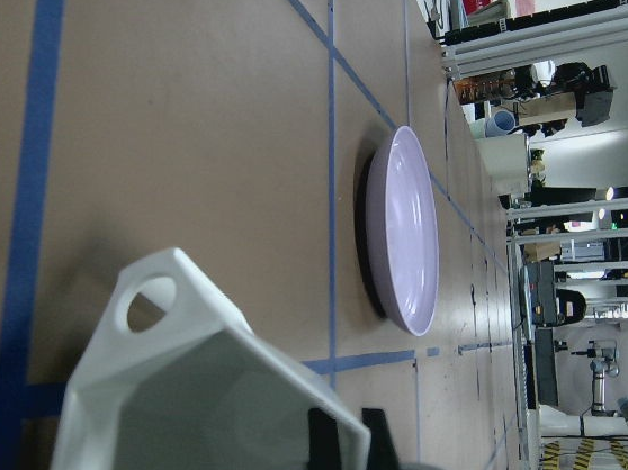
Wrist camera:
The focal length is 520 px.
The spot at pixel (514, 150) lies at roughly 1577 mm from the camera.
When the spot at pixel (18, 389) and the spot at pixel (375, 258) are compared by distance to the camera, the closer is the spot at pixel (18, 389).
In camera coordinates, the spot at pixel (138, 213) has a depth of 200 mm.
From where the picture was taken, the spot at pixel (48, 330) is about 160 mm away.
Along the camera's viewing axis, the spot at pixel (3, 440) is 144 mm out.
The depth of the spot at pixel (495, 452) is 1179 mm.
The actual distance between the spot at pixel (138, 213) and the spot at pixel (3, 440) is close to 89 mm.
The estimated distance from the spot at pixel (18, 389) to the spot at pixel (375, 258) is 302 mm.
